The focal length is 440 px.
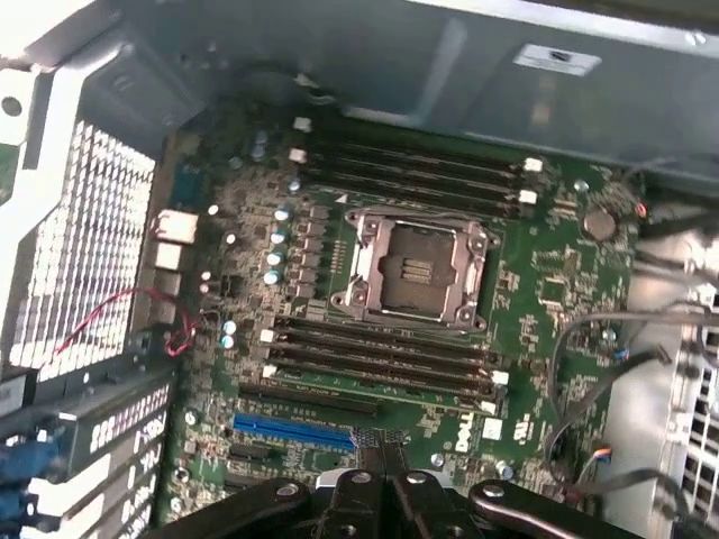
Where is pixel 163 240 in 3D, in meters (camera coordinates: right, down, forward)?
(-0.117, -0.020, 0.265)

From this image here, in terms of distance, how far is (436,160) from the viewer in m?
0.292

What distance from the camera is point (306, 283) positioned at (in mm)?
292

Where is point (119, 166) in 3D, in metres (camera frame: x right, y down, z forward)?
(-0.119, -0.054, 0.219)

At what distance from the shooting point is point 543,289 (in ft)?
0.966

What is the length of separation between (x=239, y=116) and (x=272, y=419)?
0.202 meters

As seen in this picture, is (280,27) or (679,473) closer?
(280,27)

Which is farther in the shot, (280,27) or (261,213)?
(261,213)

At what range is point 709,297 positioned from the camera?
0.305m

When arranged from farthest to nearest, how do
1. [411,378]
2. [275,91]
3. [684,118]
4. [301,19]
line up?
[411,378] > [275,91] > [684,118] > [301,19]

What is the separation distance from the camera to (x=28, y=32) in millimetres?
145

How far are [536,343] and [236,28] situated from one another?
10.01 inches

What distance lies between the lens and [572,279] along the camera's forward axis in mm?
295

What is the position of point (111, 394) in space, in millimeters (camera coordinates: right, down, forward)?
(-121, 59, 216)

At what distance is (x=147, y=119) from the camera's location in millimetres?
218

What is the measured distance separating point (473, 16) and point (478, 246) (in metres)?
0.151

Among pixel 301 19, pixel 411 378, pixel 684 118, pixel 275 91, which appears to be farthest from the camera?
pixel 411 378

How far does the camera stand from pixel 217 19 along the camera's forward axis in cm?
19.7

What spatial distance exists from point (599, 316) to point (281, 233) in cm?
20.3

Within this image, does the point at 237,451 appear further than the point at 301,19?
Yes

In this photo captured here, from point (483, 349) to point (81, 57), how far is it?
26.0 centimetres

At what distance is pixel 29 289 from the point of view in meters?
0.168

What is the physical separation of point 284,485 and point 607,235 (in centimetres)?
27.3
